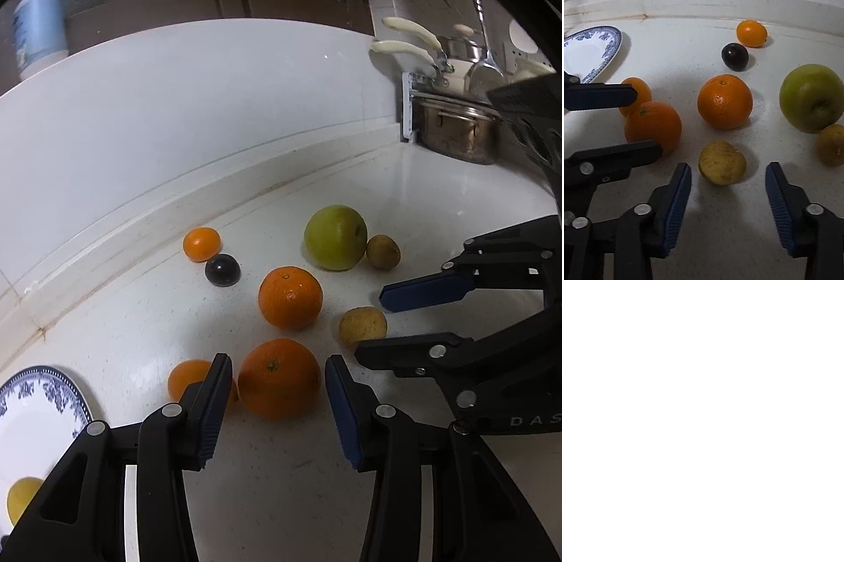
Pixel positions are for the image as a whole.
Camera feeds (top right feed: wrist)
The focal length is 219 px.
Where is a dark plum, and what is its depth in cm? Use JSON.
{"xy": [734, 57], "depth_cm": 20.2}
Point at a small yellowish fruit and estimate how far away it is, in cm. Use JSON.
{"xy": [721, 161], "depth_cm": 12.2}
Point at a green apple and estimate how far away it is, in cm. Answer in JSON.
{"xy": [812, 97], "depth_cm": 13.3}
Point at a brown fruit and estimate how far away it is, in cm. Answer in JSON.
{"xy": [834, 145], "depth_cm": 12.5}
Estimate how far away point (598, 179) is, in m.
0.089
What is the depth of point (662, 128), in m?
0.135
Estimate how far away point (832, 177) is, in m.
0.132
